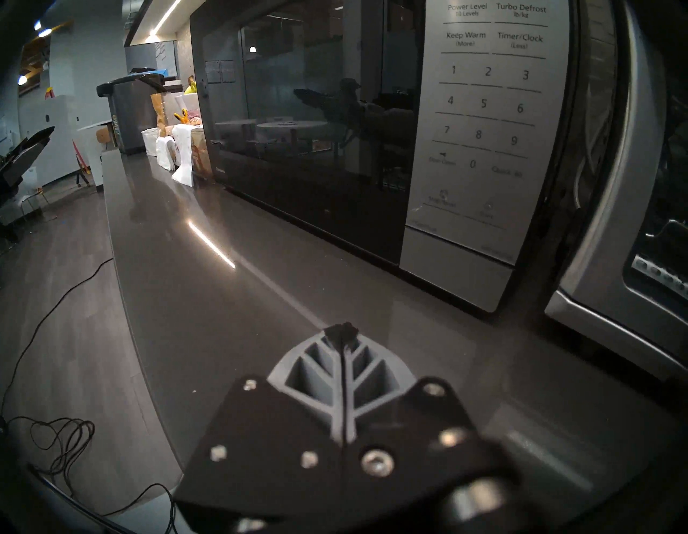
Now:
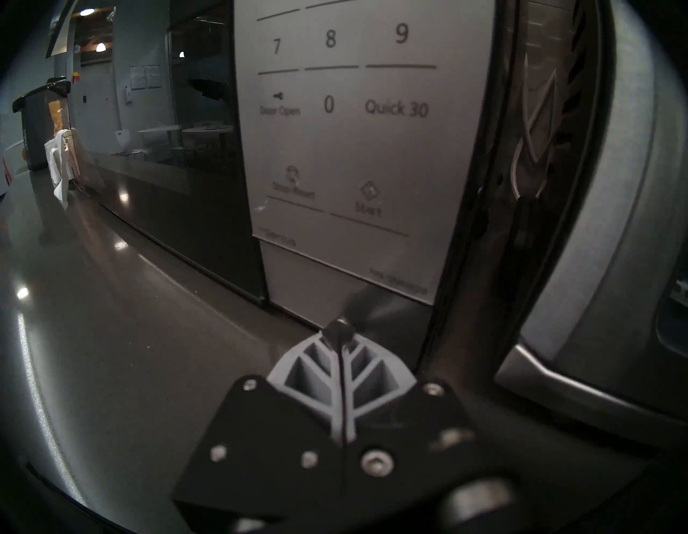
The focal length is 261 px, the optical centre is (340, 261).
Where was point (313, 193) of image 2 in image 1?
[455, 204]
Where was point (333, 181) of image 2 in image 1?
[468, 199]
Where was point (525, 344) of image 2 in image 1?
[560, 288]
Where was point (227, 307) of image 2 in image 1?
[368, 270]
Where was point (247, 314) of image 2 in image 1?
[383, 274]
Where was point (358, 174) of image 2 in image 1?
[483, 197]
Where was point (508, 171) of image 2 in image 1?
[572, 185]
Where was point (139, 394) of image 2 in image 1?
[331, 311]
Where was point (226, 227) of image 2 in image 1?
[383, 218]
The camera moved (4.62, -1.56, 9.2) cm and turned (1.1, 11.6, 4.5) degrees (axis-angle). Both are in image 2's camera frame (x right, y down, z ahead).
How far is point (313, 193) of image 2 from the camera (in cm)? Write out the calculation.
In image 1: (455, 204)
Lens distortion: small
Without the rotation = (455, 204) rotated by (-1.1, -11.6, -4.5) degrees = (392, 206)
Disparity in x = 392 − 313 = 79 px
Pixels from centre = 392 − 340 = 52 px
Depth = (focal length × move right − pixels from centre × move ahead) / disparity = (261 × 4.62 − 52 × 9.2) / 79 = (1205.82 − 478.4) / 79 = 727.42 / 79 = 9.2 cm
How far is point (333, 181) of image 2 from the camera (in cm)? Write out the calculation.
In image 1: (468, 199)
Lens distortion: small
Without the rotation = (468, 199) rotated by (-1.1, -11.6, -4.5) degrees = (403, 201)
Disparity in x = 403 − 333 = 70 px
Pixels from centre = 403 − 340 = 63 px
Depth = (focal length × move right − pixels from centre × move ahead) / disparity = (261 × 4.62 − 63 × 9.2) / 70 = (1205.82 − 579.6) / 70 = 626.22 / 70 = 8.9 cm
